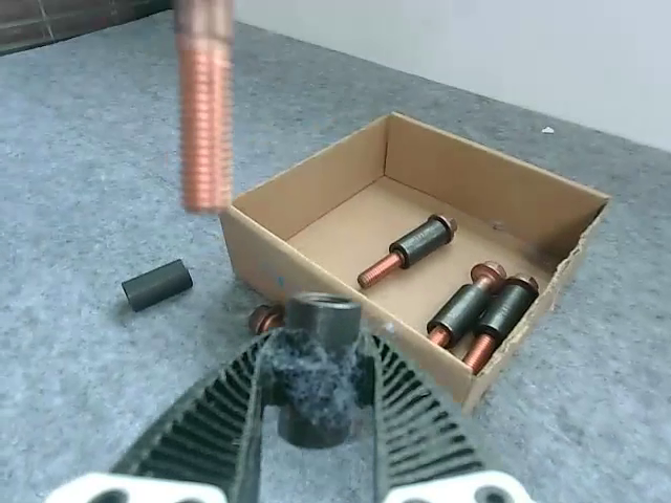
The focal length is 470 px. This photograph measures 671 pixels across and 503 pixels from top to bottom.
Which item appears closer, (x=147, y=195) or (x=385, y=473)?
(x=385, y=473)

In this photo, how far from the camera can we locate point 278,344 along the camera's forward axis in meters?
0.11

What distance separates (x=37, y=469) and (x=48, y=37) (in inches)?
22.72

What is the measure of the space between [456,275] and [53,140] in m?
0.35

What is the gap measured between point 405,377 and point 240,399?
0.117 feet

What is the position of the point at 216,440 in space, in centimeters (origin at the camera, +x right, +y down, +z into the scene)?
(-2.4, 3.4, 8.6)

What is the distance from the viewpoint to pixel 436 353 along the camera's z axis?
0.18 meters

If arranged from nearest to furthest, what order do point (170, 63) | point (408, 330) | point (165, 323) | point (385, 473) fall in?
point (385, 473), point (408, 330), point (165, 323), point (170, 63)

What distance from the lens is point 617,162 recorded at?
15.00 inches

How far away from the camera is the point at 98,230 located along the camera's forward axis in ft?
1.03

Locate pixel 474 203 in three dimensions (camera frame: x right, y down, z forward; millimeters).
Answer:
(85, -32, 317)

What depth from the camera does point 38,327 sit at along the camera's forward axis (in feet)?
0.83

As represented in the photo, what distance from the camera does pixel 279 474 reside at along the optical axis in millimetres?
198

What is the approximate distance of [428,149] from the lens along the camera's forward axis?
1.048 ft

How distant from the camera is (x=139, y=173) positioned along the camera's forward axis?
14.33 inches

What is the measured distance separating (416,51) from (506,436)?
1.334 ft

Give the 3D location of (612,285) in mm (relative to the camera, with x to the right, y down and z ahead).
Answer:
(157, 20, 281)

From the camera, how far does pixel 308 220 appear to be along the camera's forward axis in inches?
12.21

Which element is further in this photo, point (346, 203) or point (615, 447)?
point (346, 203)

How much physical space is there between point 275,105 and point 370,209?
18.8 centimetres

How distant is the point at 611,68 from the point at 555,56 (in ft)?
0.16

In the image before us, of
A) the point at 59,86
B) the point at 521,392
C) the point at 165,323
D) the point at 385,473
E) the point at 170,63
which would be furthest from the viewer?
the point at 170,63

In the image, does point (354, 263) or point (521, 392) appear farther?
point (354, 263)
